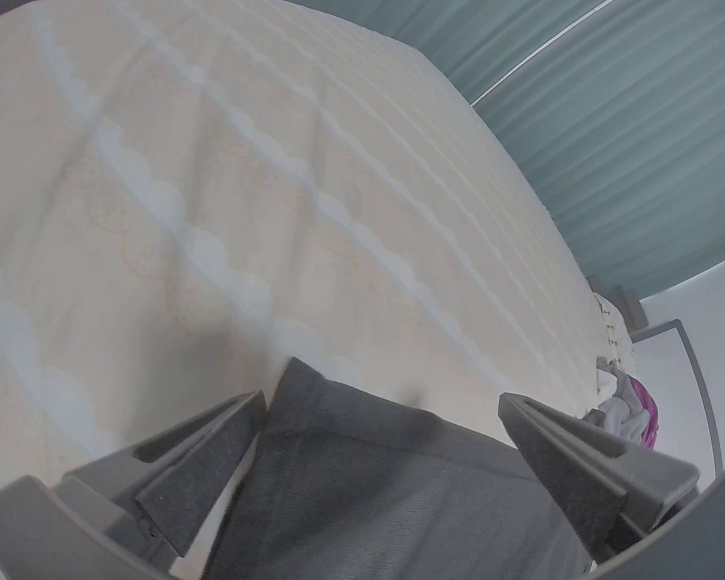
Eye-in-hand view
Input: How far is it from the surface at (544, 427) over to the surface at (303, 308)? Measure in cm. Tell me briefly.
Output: Somewhere around 10.5 cm.
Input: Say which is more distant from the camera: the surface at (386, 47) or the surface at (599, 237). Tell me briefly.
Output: I think the surface at (599, 237).
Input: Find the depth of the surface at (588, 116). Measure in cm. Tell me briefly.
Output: It's 81.2 cm away.
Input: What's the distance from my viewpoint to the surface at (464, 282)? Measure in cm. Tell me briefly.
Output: 21.4 cm from the camera.
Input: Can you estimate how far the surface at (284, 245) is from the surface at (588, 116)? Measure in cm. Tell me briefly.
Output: Around 159.5 cm, point to point.
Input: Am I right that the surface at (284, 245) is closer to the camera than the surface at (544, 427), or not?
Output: No
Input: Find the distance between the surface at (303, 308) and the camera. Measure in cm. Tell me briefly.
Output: That's 11.7 cm.
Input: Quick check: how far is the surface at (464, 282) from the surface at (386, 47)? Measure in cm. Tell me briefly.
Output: Looks like 63.9 cm.
